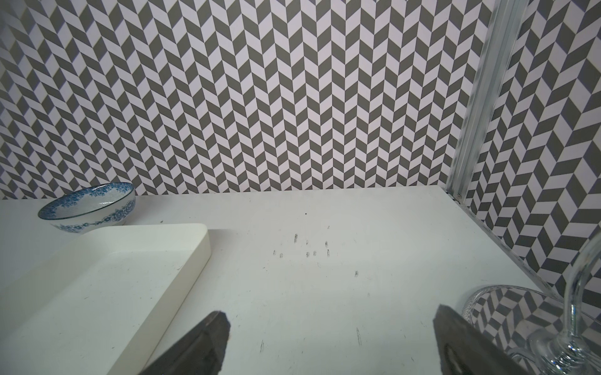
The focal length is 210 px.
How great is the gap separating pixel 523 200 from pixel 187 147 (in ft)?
2.156

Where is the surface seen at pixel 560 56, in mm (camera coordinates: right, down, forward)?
(348, -186, 296)

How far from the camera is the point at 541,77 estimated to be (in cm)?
32.2

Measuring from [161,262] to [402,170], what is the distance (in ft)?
1.627

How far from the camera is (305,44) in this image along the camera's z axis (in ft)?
1.261

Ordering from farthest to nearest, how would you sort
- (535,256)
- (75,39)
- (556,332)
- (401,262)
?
(75,39) → (535,256) → (401,262) → (556,332)

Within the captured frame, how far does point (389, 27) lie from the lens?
14.67 inches

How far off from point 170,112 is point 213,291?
0.364 meters

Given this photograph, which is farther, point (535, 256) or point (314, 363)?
point (535, 256)

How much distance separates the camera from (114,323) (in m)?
0.239

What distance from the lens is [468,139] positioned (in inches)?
17.57

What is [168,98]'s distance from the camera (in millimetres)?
423

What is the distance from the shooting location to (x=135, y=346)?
190 millimetres

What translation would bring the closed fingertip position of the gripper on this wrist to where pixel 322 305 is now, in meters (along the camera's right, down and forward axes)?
(0.008, 0.072, 0.155)

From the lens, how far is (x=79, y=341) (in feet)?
0.738

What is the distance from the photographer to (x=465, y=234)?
0.339 m

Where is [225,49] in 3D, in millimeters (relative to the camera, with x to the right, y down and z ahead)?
(-166, -252, 388)

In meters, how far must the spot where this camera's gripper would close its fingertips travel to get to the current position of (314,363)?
0.146

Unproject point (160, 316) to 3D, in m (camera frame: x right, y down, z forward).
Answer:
(-0.163, 0.119, 0.220)

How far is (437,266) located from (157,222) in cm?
49.1

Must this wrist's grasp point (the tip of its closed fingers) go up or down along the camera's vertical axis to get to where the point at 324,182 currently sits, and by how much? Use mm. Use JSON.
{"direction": "up", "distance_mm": 79}

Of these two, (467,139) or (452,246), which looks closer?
(452,246)

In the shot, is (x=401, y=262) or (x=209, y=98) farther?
(x=209, y=98)

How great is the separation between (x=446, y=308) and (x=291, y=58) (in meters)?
0.432

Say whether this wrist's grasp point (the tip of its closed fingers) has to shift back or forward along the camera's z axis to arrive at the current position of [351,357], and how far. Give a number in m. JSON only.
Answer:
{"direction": "forward", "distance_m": 0.110}

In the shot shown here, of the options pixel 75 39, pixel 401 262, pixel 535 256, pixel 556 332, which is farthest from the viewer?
pixel 75 39

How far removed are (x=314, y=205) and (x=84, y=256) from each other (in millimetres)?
374
